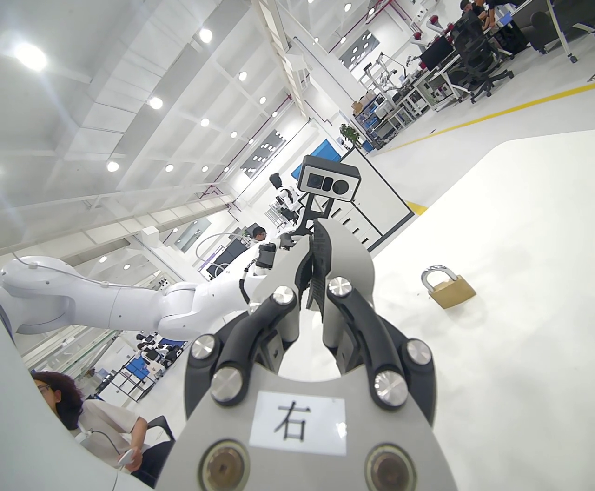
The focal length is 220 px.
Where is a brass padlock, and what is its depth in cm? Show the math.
Pixel: (453, 292)
Endpoints: (433, 299), (457, 275)
Apparent span = sqrt((457 - 433)**2 + (299 - 275)**2) = 34 px
Physical span ~ 4.1 cm
Depth = focal length * physical span / apparent span = 220 * 4.1 / 34 = 26.5 cm
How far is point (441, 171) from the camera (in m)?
2.40
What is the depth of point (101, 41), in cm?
228.5
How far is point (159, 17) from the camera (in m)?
2.47
